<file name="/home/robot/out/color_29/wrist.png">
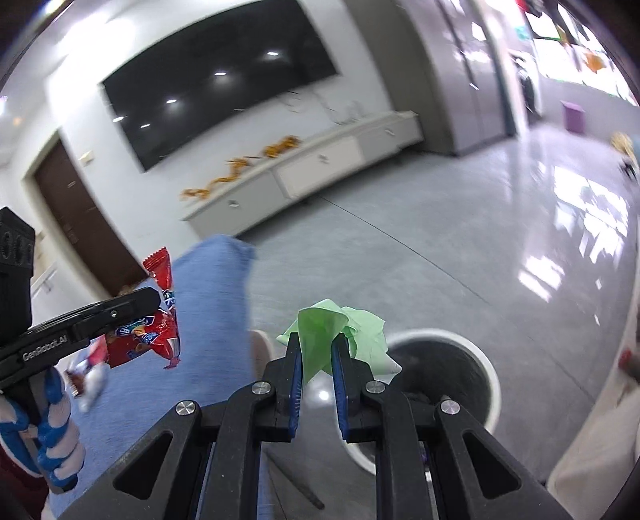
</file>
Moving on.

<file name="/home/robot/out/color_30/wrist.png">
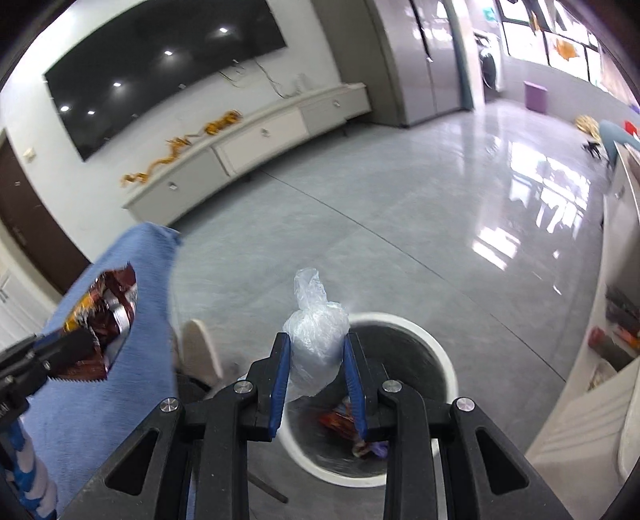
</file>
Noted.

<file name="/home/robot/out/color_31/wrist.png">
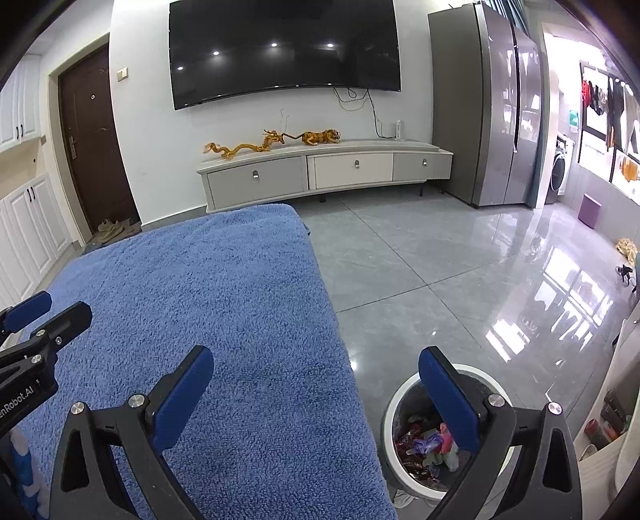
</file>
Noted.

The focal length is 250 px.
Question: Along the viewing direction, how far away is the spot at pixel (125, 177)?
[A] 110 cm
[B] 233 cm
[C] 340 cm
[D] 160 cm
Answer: D

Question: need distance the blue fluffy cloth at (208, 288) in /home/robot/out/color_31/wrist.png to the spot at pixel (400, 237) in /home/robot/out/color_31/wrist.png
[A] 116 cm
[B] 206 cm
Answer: A

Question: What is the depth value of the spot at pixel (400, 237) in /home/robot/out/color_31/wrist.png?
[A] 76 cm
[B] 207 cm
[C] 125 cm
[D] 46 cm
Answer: C

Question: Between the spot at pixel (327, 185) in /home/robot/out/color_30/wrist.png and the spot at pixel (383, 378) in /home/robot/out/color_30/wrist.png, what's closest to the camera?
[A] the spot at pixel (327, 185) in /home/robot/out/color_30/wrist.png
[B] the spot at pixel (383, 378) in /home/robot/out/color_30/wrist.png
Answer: B

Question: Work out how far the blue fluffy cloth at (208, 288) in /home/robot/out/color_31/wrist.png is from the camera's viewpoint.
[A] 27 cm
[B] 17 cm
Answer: A

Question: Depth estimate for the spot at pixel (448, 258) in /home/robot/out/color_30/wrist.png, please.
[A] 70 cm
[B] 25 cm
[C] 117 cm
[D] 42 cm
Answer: A

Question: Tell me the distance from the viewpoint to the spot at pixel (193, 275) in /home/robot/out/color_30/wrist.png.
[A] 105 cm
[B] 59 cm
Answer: A

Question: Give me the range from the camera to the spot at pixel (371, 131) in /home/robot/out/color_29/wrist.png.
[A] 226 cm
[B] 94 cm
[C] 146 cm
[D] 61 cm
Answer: C

